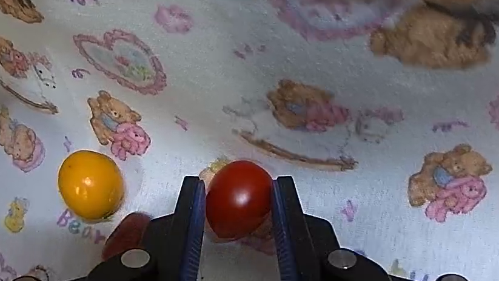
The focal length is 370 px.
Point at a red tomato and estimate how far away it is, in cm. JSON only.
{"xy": [239, 195], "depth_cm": 12.0}
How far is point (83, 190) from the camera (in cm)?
13.2
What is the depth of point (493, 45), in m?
0.07
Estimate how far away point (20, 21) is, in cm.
12.4
